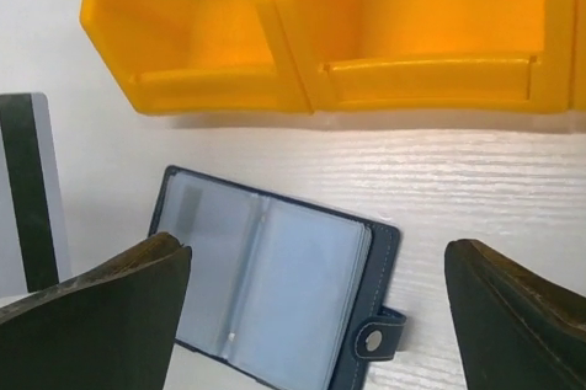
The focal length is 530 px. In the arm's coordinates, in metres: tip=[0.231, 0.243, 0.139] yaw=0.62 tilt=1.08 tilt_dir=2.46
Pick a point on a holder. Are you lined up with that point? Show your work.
Holder: pixel (280, 281)
Spot straight below the gripper: (431, 256)
Gap right in the picture: about -0.082 m
Gap up in the picture: about -0.013 m
Picture right, in the arm's axes = (cos(yaw), sin(yaw)) = (cos(0.62), sin(0.62)) = (0.814, 0.581)
Picture up, in the arm's axes = (-sin(yaw), cos(yaw)) = (-0.581, 0.814)
Move = gap right * picture right + gap up * picture up = -0.082 * (0.814, 0.581) + (-0.013) * (-0.581, 0.814) = (-0.059, -0.058) m
Goal = tip + move = (0.231, 0.243) + (-0.059, -0.058) = (0.172, 0.185) m
Length of the move = sqrt((-0.059)^2 + (-0.058)^2) = 0.083 m
Lined up (within 0.02 m)? 0.083 >= 0.02, so no
